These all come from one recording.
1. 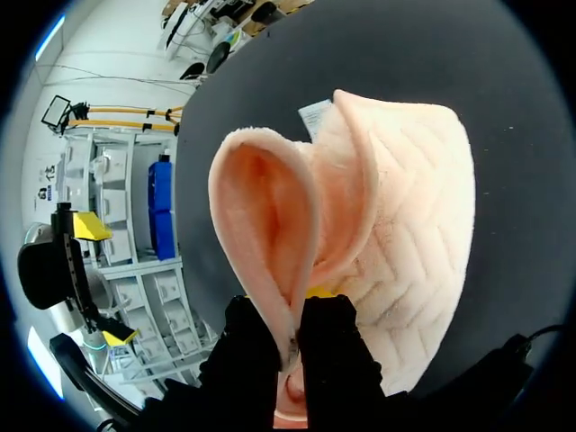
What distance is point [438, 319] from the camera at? 10.6cm
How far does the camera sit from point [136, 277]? 120.4cm
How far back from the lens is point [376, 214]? 13.4cm
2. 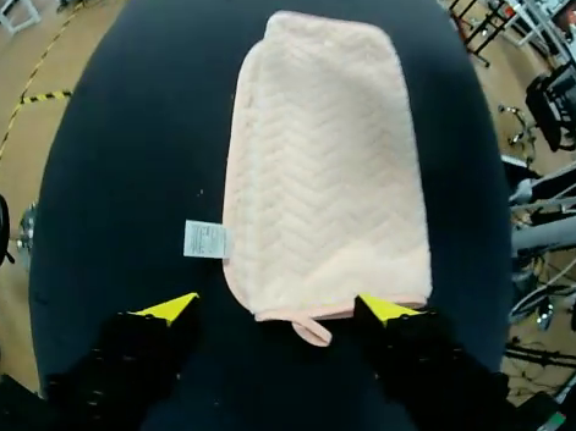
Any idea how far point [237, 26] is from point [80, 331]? 42.4cm
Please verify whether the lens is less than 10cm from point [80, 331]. No
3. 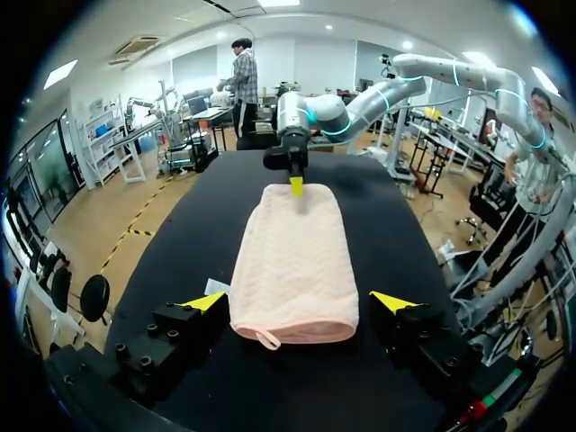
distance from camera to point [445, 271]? 84.4cm
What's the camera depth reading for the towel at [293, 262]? 31.0cm
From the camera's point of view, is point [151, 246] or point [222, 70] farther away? Point [222, 70]
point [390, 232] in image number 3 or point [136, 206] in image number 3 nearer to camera Point [390, 232] in image number 3
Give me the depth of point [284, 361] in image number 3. 21.3cm
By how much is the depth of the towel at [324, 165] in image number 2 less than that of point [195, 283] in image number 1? 23.0cm
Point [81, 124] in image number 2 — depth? 22.2cm
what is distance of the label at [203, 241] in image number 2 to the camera 21.7cm
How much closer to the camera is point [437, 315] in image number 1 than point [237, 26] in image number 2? 17.0cm
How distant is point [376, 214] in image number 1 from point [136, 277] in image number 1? 189.0cm
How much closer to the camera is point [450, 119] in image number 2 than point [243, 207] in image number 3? 14.8cm
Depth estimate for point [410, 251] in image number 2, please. 23.9cm
